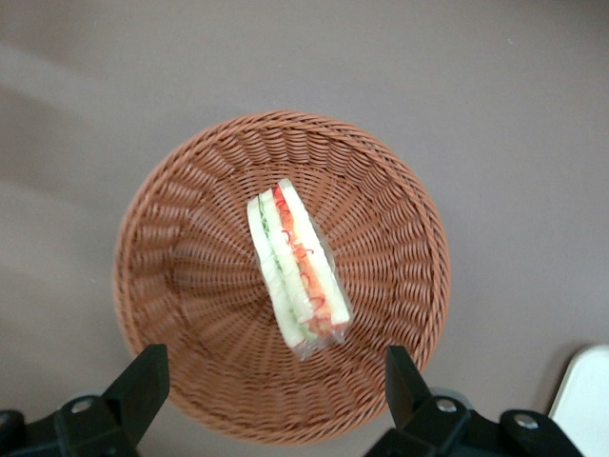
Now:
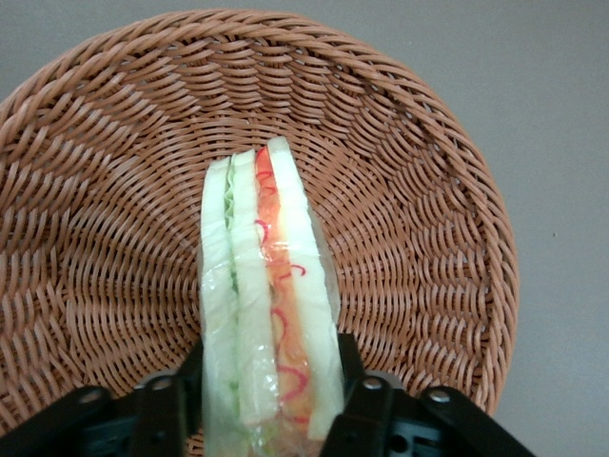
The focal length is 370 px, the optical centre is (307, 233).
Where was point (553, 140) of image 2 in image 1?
[467, 134]
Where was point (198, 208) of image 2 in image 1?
[246, 229]
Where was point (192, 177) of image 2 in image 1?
[239, 212]
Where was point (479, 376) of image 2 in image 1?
[432, 295]
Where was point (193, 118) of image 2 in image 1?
[231, 176]
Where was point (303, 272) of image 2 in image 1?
[312, 252]
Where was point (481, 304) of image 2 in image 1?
[426, 251]
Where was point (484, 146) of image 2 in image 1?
[420, 148]
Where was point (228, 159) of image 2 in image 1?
[257, 197]
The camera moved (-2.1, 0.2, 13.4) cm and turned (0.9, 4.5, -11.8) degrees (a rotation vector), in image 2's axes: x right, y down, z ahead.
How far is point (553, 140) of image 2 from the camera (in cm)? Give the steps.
In image 1: (467, 134)
Lens distortion: small
Without the rotation = (467, 134) rotated by (-0.9, -4.5, 11.8) degrees = (449, 174)
Disparity in x = 449 − 553 = -104 px
Pixels from centre = 449 − 307 = 142 px
Depth = (focal length × move right − pixels from centre × move ahead) ÷ disparity = (370 × (-2.1) − 142 × 13.4) ÷ (-104) = (-777 − 1902.8) ÷ (-104) = -2679.8 ÷ (-104) = 25.8 cm
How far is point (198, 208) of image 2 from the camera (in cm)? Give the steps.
In image 1: (246, 229)
Lens distortion: small
Without the rotation = (246, 229) rotated by (-0.9, -4.5, 11.8) degrees = (217, 219)
Disparity in x = 217 − 198 = 19 px
Pixels from centre = 217 − 307 = -90 px
Depth = (focal length × move right − pixels from centre × move ahead) ÷ disparity = (370 × (-2.1) − (-90) × 13.4) ÷ 19 = (-777 − (-1206)) ÷ 19 = 429 ÷ 19 = 22.6 cm
